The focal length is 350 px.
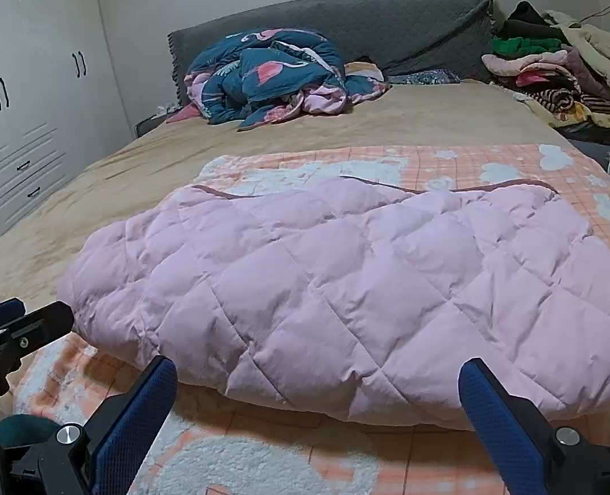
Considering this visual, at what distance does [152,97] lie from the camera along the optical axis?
99.70 inches

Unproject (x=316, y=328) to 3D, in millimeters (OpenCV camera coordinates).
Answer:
(8, 57, 244)

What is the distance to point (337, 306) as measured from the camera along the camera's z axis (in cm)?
25.1

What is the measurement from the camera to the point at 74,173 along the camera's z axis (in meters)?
2.192

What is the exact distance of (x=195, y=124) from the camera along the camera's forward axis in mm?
1676

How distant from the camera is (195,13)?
6.875 feet

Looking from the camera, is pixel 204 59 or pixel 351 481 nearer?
pixel 351 481

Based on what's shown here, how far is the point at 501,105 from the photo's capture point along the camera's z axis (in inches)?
44.99

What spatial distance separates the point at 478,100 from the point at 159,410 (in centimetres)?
152.8

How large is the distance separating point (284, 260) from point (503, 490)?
0.263m

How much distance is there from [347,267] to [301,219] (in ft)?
0.296

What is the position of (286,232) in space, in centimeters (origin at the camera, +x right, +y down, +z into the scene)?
(-1.7, -1.5, 32.9)

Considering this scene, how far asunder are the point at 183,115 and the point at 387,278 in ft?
6.619

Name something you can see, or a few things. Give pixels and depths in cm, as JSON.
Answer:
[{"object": "crumpled blue-and-pink duvet", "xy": [270, 74], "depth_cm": 129.4}]

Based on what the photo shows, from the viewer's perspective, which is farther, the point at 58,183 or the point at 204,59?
the point at 58,183

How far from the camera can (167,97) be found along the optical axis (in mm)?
2509

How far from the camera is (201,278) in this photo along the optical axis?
0.295 meters

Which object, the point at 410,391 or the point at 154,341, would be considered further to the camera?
the point at 154,341
